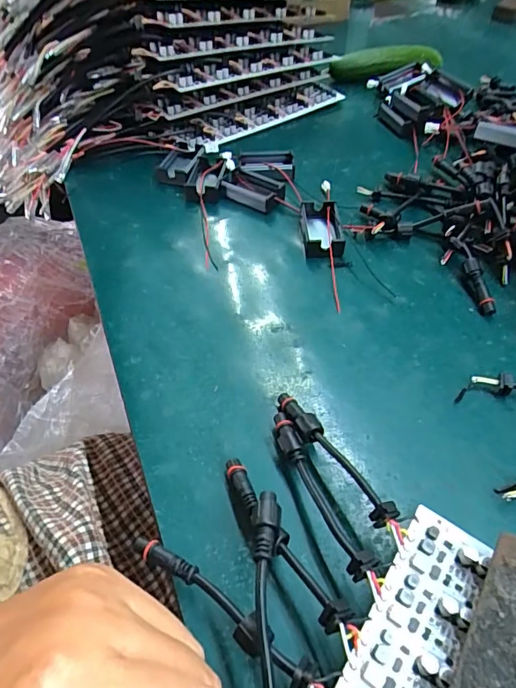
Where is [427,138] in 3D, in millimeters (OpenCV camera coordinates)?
(177, -214, 486)

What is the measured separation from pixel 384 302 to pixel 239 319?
10.5 cm

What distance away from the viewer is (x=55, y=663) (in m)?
0.125

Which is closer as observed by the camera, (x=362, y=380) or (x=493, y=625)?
(x=493, y=625)

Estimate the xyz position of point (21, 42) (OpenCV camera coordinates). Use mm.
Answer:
(-221, -281, 434)

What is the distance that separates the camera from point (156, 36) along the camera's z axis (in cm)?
44.4

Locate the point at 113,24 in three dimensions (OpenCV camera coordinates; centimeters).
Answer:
(-13.5, -29.9, 43.5)

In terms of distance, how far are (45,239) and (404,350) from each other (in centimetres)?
48.7

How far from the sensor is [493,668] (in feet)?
0.529

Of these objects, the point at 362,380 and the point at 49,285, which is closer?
the point at 362,380

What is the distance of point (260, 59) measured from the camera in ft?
1.608

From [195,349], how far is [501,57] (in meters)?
0.641

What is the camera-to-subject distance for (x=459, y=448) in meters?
0.263

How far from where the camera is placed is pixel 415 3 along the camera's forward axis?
83.9cm

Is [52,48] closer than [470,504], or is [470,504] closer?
[470,504]

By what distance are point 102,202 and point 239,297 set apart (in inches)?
7.31

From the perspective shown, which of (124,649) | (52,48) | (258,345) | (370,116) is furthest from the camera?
(370,116)

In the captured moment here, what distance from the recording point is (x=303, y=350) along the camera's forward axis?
0.308 metres

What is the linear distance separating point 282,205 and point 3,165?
1.021 feet

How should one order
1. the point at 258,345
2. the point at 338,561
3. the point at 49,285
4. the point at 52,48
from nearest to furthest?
the point at 338,561 → the point at 258,345 → the point at 52,48 → the point at 49,285

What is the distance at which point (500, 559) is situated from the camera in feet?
0.615

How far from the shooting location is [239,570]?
221 millimetres

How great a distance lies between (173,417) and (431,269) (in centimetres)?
22.6
